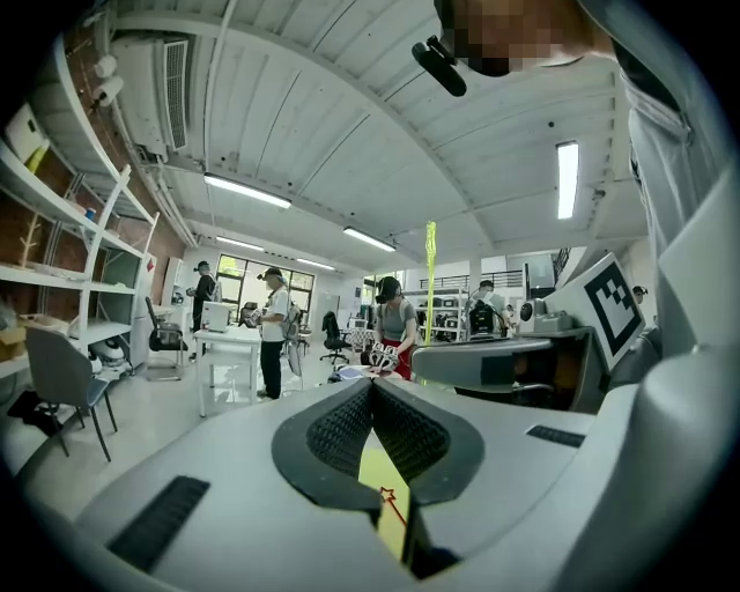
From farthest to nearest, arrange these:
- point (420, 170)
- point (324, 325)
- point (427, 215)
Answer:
1. point (324, 325)
2. point (427, 215)
3. point (420, 170)

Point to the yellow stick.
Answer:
(430, 269)

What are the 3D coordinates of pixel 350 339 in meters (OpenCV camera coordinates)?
(-0.460, 1.150, 4.236)

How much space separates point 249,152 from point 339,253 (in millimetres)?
3765

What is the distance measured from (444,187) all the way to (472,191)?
427mm

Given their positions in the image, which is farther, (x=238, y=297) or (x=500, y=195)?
(x=238, y=297)

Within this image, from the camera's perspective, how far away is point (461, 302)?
11.359ft

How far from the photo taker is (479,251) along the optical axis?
3651 mm

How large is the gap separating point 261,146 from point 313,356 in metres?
4.313

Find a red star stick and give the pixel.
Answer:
(390, 501)

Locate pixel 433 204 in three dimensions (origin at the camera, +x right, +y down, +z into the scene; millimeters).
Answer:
(1034, -1455, 2567)

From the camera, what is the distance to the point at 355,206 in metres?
2.907

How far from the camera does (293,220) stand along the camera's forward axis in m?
3.425

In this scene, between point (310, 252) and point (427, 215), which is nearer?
point (427, 215)

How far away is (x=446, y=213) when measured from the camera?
2.742 m

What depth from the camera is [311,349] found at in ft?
15.760

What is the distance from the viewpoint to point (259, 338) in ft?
5.155

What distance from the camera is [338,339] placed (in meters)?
3.961

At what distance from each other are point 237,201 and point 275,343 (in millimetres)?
2918
